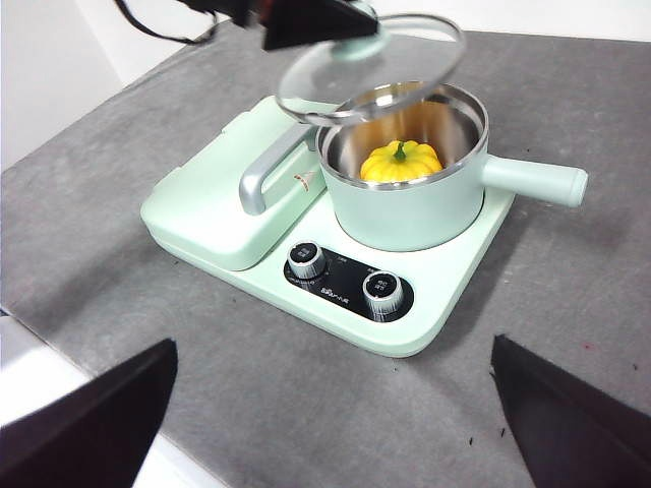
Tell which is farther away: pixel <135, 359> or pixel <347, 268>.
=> That would be pixel <347, 268>.
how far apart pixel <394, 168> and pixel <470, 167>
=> It's about 0.079 m.
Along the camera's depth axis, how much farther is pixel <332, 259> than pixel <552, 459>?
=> 0.353 m, approximately.
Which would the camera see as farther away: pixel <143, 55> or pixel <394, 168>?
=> Probably pixel <143, 55>.
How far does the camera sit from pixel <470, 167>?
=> 0.387 m.
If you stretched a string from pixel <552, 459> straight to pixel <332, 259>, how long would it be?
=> Roughly 0.357 m.
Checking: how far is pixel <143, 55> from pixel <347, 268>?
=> Looks like 1.238 m.
